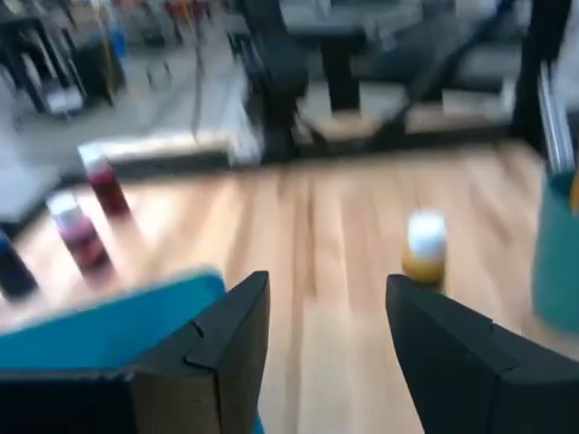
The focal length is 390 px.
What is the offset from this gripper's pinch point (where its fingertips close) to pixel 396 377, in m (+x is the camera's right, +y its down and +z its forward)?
(0.071, 0.104, 0.189)

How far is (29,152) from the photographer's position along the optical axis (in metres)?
3.253

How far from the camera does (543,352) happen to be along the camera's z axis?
0.205ft

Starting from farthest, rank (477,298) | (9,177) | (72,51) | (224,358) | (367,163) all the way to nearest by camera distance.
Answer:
(72,51) > (9,177) > (367,163) > (477,298) > (224,358)

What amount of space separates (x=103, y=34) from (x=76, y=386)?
4.936 metres

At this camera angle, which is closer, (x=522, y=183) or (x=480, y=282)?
(x=480, y=282)

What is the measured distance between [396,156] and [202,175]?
0.307 metres

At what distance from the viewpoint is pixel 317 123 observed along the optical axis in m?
0.721

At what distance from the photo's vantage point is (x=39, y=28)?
3577 mm

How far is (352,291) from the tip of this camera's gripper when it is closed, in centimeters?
28.0

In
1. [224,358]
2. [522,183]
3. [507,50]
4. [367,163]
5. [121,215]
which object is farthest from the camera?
[507,50]

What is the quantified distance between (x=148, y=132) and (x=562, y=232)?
11.146 feet

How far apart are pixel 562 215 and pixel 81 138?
3.752 meters

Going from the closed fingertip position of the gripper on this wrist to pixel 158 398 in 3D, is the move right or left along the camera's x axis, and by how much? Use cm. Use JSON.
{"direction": "left", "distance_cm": 2.5}

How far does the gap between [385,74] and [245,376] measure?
789 mm

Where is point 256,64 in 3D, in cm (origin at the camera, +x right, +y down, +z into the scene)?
(-4.4, -20.3, 51.9)

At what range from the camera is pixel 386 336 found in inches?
13.00

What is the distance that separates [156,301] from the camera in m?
0.326

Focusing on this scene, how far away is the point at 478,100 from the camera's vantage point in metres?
0.699

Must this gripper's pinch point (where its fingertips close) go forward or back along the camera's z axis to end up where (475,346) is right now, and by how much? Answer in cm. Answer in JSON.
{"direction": "back", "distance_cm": 4.4}

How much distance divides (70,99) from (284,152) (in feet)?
13.423

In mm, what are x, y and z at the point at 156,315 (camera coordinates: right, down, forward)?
(-113, 84, 332)

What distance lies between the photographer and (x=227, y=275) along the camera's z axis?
1.389 ft

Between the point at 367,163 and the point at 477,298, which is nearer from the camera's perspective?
the point at 477,298

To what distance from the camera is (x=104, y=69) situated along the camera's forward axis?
157.52 inches

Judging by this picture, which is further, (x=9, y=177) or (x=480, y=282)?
(x=9, y=177)

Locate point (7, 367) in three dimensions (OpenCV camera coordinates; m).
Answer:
(-0.227, 0.121, 0.312)
